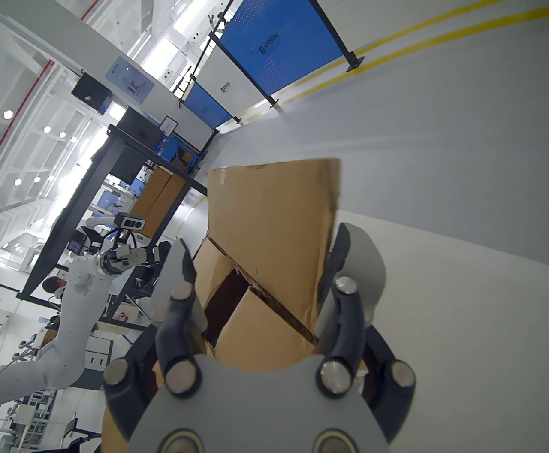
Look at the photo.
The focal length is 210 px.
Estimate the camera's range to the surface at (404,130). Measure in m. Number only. 1.050
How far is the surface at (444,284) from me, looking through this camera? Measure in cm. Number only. 21.9
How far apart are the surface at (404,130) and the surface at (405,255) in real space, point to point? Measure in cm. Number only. 112.6
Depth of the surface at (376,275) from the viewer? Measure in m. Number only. 0.077
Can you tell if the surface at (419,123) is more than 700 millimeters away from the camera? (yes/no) yes
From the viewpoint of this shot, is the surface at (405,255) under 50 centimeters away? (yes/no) yes
